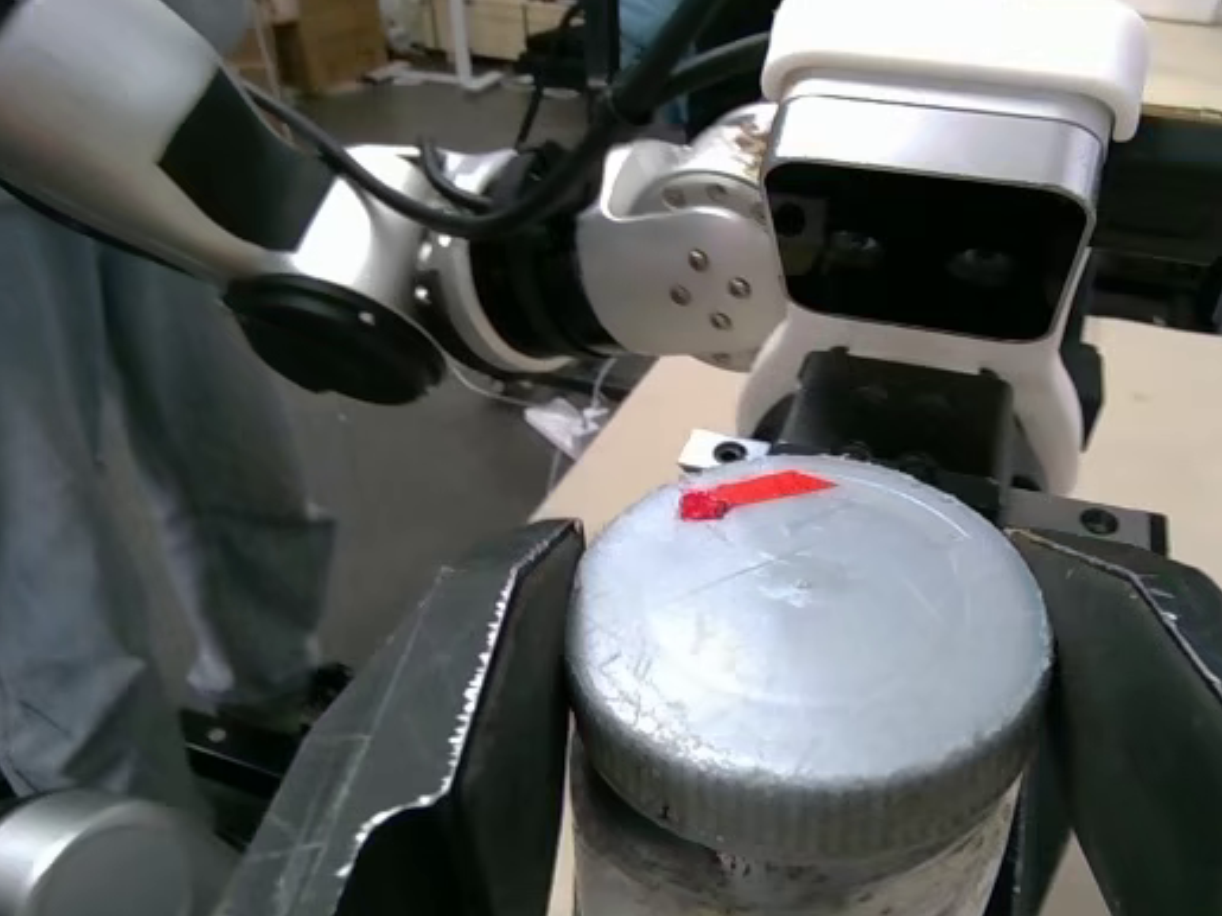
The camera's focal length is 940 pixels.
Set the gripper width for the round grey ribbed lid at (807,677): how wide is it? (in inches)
Probably around 1.7 inches.
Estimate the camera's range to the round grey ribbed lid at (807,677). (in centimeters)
8.0 centimeters.
